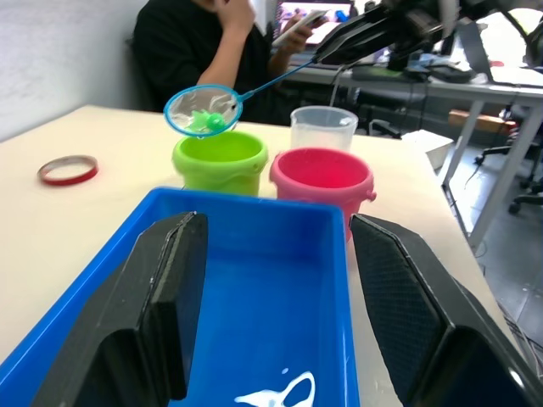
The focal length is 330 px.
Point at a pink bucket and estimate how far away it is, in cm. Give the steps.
Location: (348, 174)
Opposite edges: (278, 154), (360, 202)
Span in the image = sqrt((360 - 278)^2 + (202 - 154)^2) = 95 px
True span: about 9.9 cm
Depth = focal length * true span / span in the image = 330 * 9.9 / 95 = 34.4 cm
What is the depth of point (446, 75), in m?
1.017
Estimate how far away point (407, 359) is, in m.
0.065
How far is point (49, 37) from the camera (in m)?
0.684
